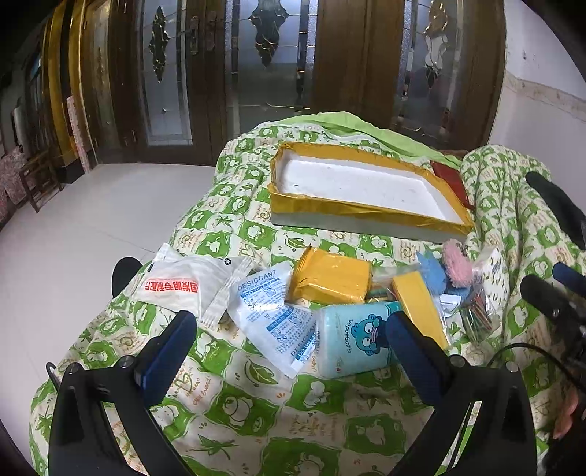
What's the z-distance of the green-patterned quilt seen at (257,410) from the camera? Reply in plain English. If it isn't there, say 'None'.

That's 127 millimetres.

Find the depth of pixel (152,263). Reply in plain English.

Maybe 217 millimetres.

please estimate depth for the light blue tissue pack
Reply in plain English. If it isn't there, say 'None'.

150 millimetres.

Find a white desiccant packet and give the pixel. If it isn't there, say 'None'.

(273,315)

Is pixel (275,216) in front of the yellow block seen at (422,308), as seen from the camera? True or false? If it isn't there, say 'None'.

False.

